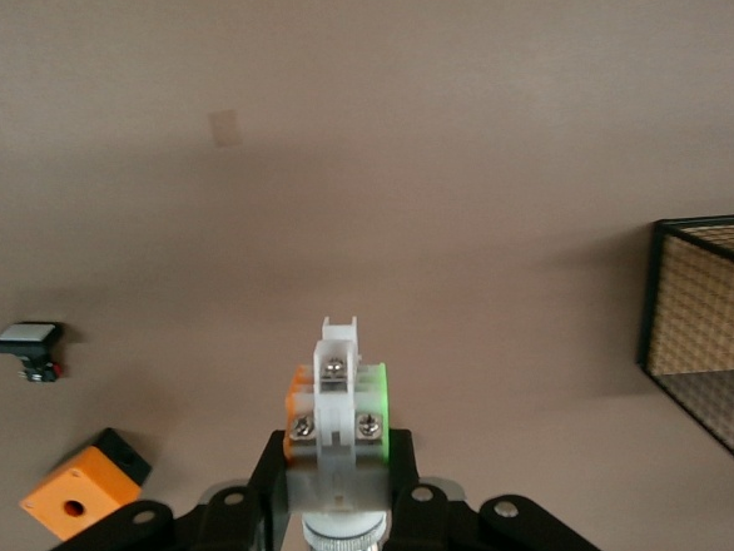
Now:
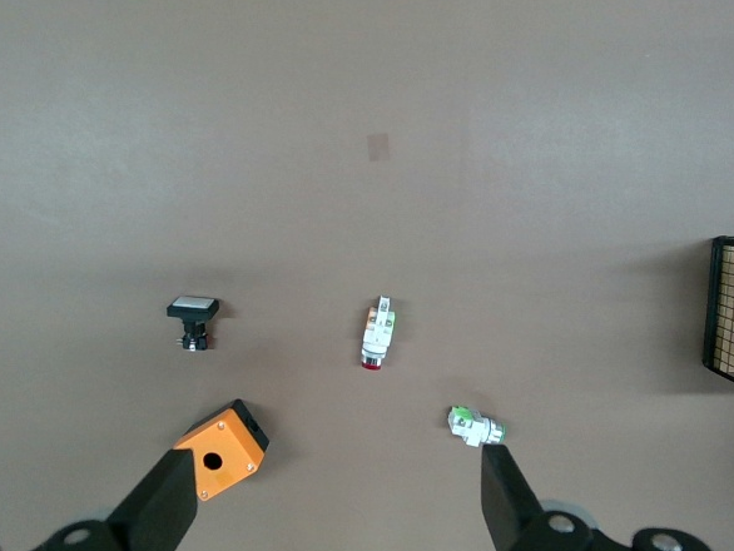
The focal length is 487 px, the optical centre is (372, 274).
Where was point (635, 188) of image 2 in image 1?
[559, 165]
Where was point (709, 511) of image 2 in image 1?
[636, 506]
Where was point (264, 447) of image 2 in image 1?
[142, 478]
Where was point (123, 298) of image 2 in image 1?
out of view
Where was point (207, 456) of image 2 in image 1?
[66, 504]
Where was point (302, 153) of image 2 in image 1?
[128, 141]
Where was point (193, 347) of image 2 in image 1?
[39, 380]
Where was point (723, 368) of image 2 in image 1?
[655, 371]
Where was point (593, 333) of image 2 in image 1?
[509, 338]
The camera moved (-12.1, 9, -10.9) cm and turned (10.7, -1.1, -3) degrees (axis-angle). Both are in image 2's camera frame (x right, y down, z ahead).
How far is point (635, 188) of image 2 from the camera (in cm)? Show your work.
Match in image 1: (559, 165)
Lens distortion: small
Without the rotation = (559, 165) rotated by (-10.7, 1.1, 3) degrees = (569, 267)
Parallax in y = 267 - 188 = 79 px
Pixels from centre = 267 - 274 = -7 px
Depth = (focal length · move down - pixels from centre · move ahead) / parallax = (487 · 9 - (-7) · (-10.9)) / 79 = (4383 - 76.3) / 79 = 4306.7 / 79 = 54.5 cm
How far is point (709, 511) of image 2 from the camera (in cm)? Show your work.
Match in image 1: (636, 506)
Lens distortion: small
Without the rotation = (636, 506) rotated by (-10.7, 1.1, 3) degrees = (665, 650)
Parallax in y = 650 - 511 = 139 px
Pixels from centre = 650 - 274 = 376 px
Depth = (focal length · move down - pixels from centre · move ahead) / parallax = (487 · 9 - 376 · (-10.9)) / 139 = (4383 - (-4098.4)) / 139 = 8481.4 / 139 = 61.0 cm
